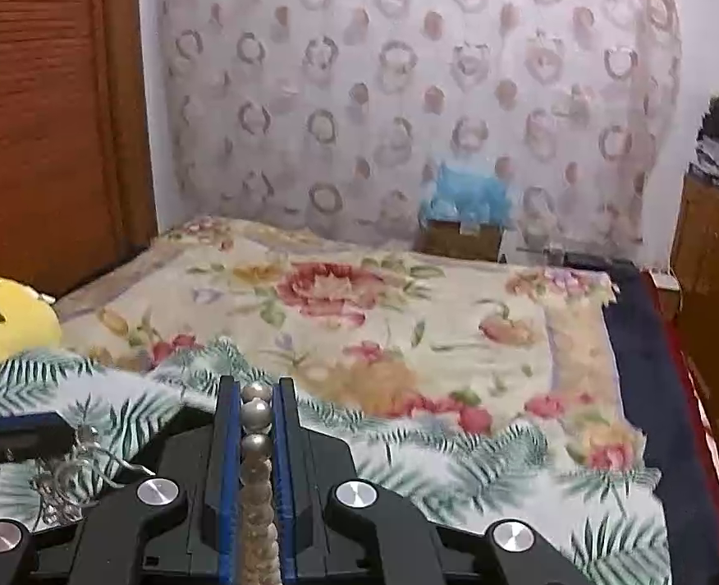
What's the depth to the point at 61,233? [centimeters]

Approximately 113.9 cm.

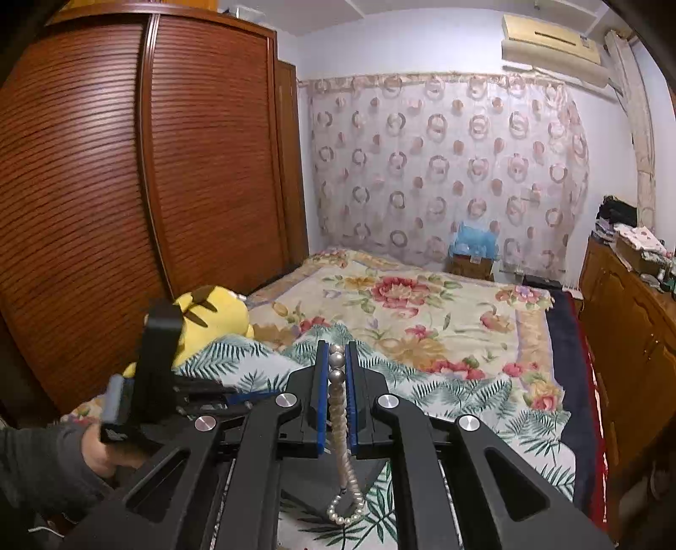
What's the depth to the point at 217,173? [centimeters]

Approximately 93.1 cm.

